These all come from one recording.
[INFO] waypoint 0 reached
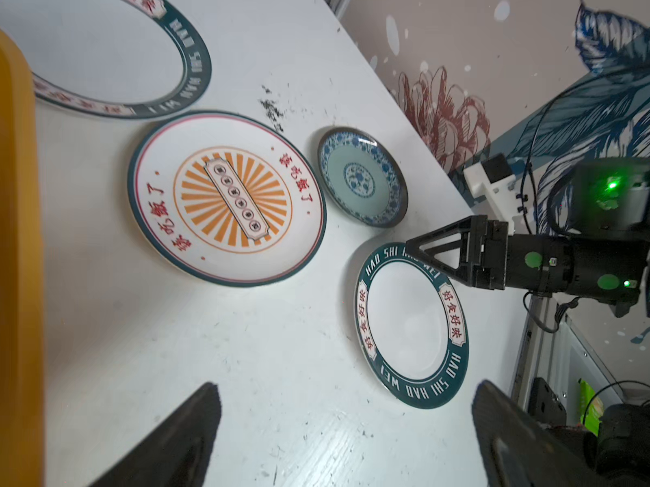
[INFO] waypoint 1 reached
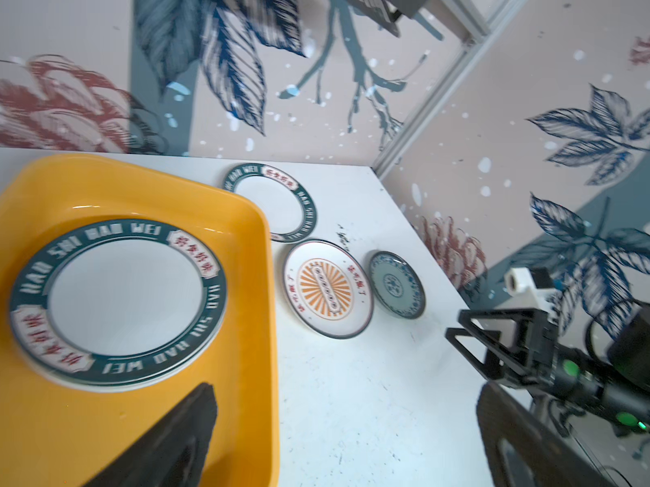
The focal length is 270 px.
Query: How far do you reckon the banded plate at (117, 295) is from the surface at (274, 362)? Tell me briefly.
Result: I'd say 18 cm.
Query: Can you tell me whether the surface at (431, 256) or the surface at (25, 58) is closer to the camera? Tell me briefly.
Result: Closer: the surface at (25, 58)
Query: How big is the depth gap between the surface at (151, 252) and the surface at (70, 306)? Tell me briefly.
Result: That's about 6 cm.
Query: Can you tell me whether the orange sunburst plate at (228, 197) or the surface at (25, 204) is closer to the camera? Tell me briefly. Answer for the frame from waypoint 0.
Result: The surface at (25, 204).
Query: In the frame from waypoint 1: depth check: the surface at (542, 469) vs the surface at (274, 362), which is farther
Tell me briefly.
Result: the surface at (274, 362)
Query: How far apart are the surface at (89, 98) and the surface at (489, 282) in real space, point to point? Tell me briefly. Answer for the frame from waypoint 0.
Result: Around 39 cm.
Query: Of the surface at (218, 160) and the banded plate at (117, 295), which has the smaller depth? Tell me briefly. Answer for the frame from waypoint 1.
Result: It looks like the banded plate at (117, 295) is nearer.
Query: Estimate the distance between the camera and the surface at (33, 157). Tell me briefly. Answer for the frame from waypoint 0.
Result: Looks like 16 cm.
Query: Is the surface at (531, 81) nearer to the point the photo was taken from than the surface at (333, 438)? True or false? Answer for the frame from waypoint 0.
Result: False.
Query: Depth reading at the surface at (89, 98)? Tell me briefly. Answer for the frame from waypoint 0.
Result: It's roughly 25 cm from the lens.
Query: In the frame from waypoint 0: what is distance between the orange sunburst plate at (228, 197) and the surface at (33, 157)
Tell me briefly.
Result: Roughly 13 cm.
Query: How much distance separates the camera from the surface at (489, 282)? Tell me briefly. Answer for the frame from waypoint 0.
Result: Around 26 cm.
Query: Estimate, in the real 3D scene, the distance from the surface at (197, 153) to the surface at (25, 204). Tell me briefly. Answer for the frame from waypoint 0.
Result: They're about 15 cm apart.
